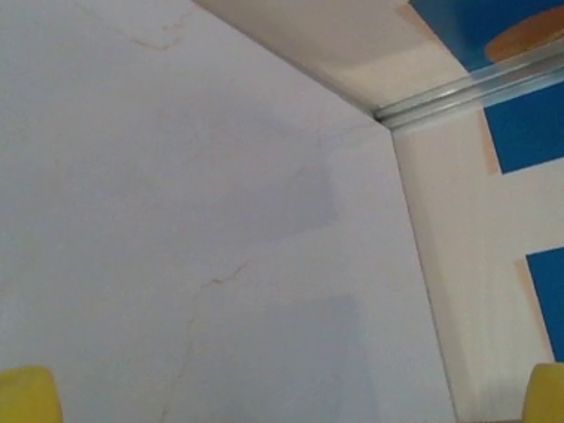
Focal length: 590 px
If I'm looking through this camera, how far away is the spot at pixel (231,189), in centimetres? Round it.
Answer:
44 centimetres
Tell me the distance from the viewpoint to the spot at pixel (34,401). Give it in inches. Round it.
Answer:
3 inches
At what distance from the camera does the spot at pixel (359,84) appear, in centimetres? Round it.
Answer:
75 centimetres
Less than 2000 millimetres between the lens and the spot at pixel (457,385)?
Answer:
yes
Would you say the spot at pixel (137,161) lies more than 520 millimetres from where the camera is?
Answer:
no
